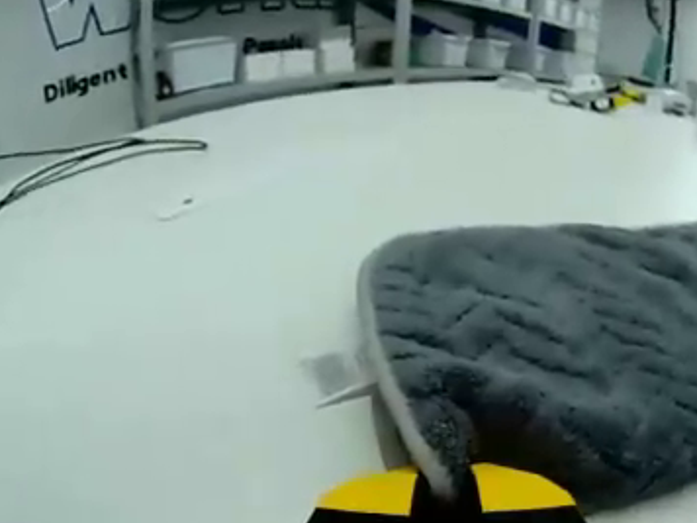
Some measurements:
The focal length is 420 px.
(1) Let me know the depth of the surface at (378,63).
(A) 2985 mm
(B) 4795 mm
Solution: (A)
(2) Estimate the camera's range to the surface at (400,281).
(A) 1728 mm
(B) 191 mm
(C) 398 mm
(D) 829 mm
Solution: (B)
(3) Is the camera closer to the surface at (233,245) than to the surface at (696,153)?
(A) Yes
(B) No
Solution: (A)
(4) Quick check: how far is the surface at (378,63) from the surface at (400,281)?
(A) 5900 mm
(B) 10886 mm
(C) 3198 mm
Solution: (C)
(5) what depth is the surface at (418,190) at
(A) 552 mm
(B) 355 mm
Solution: (B)
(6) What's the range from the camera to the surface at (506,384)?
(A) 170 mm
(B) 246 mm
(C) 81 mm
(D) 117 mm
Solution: (D)
